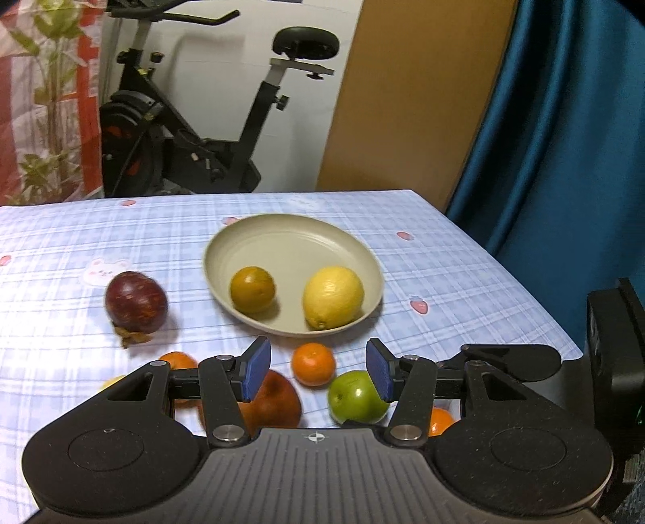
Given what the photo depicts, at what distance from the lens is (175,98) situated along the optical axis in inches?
42.74

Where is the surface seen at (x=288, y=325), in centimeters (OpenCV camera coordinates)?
(-2.6, 5.1, 28.2)

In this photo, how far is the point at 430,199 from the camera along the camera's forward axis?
665 millimetres

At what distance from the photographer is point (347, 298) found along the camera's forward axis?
26.1cm

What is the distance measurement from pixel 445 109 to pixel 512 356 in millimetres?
552

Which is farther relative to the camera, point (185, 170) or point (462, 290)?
point (185, 170)

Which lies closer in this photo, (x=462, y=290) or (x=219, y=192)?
(x=462, y=290)

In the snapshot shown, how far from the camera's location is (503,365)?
0.572ft

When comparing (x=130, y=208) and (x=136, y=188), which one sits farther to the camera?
(x=136, y=188)

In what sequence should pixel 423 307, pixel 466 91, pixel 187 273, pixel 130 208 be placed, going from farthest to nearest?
pixel 466 91, pixel 130 208, pixel 423 307, pixel 187 273

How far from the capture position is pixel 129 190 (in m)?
1.078

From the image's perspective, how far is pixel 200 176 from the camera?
104.7 cm

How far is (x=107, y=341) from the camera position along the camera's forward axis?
0.222 metres

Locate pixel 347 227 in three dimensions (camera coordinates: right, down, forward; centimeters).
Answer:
(4.7, -6.8, 45.4)

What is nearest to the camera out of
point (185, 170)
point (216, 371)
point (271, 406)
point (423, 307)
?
point (216, 371)

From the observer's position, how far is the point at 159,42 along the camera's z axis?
0.914 meters

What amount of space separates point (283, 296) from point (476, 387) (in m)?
0.249

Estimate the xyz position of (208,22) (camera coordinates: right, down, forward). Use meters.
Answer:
(-0.422, -0.977, 0.821)

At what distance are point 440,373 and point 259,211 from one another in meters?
0.390

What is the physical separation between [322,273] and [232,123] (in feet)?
3.824

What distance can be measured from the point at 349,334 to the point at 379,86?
1.663ft

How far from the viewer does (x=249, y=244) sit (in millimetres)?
358

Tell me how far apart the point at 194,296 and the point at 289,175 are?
1109 millimetres
